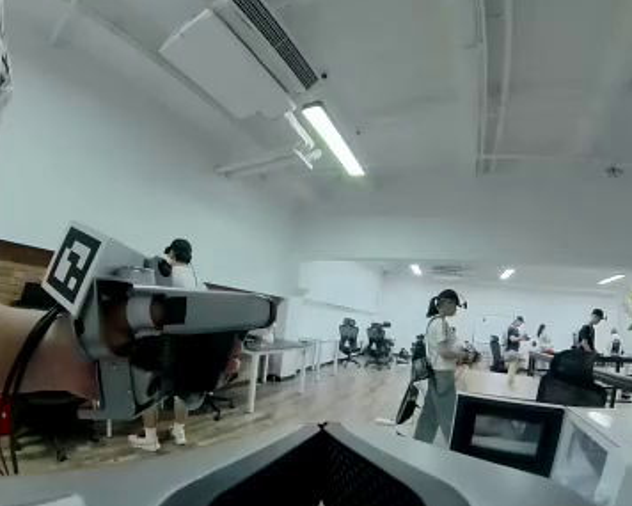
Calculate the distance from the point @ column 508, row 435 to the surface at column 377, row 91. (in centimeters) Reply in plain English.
295 centimeters
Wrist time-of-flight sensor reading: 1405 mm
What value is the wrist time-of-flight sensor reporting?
The wrist time-of-flight sensor is reporting 1405 mm.
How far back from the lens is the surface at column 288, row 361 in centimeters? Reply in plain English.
The depth is 429 centimeters.
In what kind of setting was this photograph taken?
A large indoor office or workspace
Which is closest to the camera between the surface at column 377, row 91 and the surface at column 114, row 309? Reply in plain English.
The surface at column 114, row 309, it seems.
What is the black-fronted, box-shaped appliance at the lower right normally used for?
It appears to be a microwave oven, which is normally used for heating food.
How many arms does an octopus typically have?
Eight arms
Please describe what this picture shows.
The picture shows a large white-walled room in which several people wearing caps stand among desks and office chairs, with a hand-held device bearing a square black-and-white marker in the left foreground.
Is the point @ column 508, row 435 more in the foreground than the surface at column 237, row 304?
no
